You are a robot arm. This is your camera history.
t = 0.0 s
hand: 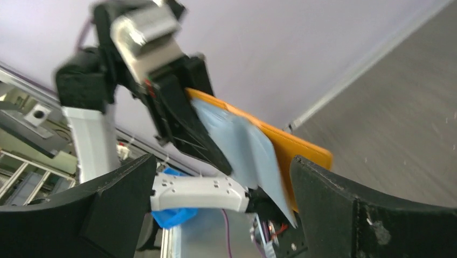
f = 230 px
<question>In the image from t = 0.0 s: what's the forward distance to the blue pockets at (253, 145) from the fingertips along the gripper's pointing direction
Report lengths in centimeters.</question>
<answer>3.4 cm</answer>
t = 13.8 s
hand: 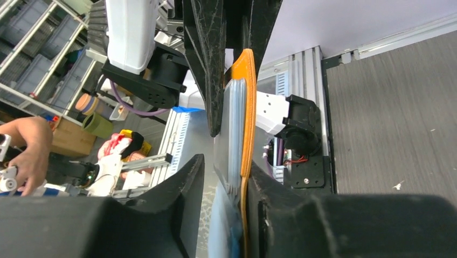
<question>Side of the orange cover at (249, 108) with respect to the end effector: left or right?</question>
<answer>right</answer>
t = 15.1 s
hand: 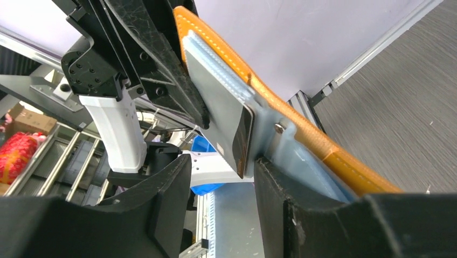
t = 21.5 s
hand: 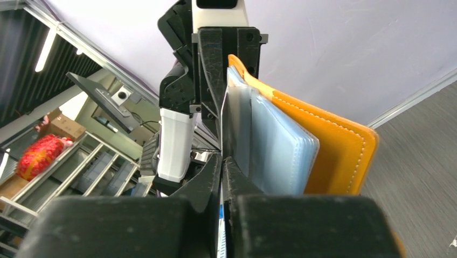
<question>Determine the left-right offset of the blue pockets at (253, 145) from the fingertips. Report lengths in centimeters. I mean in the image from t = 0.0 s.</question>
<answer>2.6 cm right</answer>
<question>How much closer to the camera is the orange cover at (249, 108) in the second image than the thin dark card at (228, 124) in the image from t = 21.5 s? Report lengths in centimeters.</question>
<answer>4.6 cm</answer>
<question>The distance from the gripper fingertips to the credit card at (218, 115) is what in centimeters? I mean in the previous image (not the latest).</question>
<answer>3.5 cm</answer>
